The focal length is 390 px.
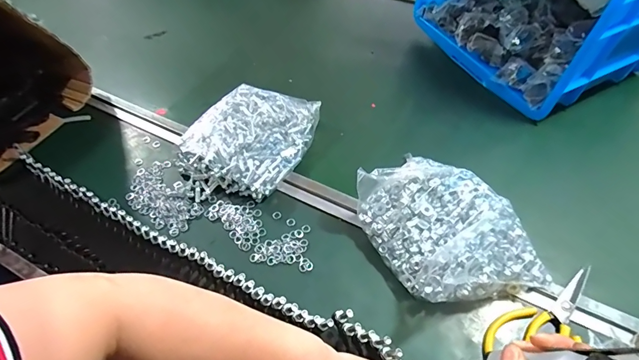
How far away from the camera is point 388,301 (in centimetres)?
48.9

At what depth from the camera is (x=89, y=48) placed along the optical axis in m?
0.836

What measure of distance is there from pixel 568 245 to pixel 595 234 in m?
0.053

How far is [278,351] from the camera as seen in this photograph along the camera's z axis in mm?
351

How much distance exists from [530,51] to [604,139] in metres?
0.202

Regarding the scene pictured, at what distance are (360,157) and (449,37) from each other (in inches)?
14.57

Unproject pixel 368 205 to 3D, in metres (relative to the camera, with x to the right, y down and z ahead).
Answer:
(0.067, 0.035, 0.528)

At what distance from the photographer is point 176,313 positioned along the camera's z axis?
0.304 meters

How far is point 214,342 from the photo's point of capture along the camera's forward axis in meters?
0.320

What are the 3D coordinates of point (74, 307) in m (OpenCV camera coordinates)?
(-0.173, 0.090, 0.271)

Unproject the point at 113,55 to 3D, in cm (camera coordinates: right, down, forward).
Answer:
(-46.2, -28.0, 86.3)

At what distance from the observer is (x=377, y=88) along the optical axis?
0.736m

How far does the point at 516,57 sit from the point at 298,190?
48.2 cm

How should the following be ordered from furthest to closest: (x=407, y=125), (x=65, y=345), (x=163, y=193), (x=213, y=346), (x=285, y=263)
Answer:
(x=407, y=125), (x=163, y=193), (x=285, y=263), (x=213, y=346), (x=65, y=345)

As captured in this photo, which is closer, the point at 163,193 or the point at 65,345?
the point at 65,345

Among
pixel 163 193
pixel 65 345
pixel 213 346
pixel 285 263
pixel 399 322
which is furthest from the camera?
pixel 163 193

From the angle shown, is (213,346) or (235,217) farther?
(235,217)

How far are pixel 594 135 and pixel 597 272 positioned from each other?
282 millimetres

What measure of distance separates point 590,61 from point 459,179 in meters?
0.336

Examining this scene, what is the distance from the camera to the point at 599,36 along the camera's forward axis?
55.3 cm

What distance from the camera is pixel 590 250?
53.7cm

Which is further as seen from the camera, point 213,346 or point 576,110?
point 576,110

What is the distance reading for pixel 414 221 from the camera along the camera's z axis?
50.0cm
